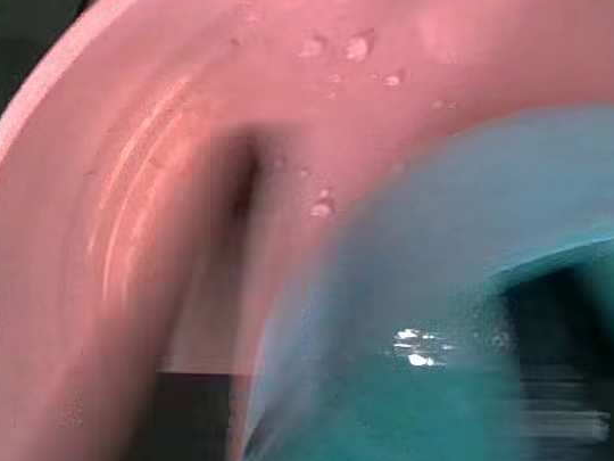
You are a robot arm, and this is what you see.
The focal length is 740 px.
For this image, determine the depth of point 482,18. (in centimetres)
14.2
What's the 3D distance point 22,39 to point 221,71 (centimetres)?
3.9
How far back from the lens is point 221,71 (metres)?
0.146
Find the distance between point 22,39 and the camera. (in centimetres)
14.2
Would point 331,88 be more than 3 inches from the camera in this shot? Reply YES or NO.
YES.
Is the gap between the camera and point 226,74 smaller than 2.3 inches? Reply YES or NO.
NO.
